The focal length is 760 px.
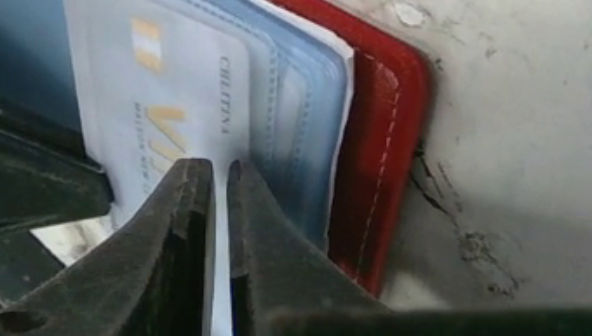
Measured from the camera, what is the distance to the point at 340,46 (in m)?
0.13

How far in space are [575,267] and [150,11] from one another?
3.68 inches

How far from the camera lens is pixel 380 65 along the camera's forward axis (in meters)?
0.12

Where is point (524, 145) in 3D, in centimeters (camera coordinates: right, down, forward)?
(3.3, -0.4, 11.2)

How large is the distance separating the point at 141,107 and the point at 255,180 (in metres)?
0.05

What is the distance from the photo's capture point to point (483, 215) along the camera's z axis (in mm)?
124

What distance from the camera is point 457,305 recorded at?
0.14 metres

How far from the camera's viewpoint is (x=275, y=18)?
0.13 m

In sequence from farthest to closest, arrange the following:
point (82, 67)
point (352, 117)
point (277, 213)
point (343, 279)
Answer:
point (82, 67), point (352, 117), point (277, 213), point (343, 279)

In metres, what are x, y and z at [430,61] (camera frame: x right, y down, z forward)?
(0.021, -0.017, 0.117)

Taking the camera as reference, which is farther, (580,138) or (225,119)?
(225,119)

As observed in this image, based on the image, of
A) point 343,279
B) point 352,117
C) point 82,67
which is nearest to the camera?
point 343,279

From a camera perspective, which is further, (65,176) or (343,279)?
(65,176)

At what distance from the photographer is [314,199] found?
0.473 feet

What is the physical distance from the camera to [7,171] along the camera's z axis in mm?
181

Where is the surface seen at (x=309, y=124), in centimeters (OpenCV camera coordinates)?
(0.2, -0.8, 13.7)

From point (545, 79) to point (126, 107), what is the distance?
101mm

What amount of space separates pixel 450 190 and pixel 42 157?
0.10 meters

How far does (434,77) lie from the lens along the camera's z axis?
11.8 centimetres

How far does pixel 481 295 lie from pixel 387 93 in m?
0.04

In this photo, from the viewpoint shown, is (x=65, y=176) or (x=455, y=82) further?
(x=65, y=176)

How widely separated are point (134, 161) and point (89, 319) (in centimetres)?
11.0

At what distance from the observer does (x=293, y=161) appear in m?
0.14
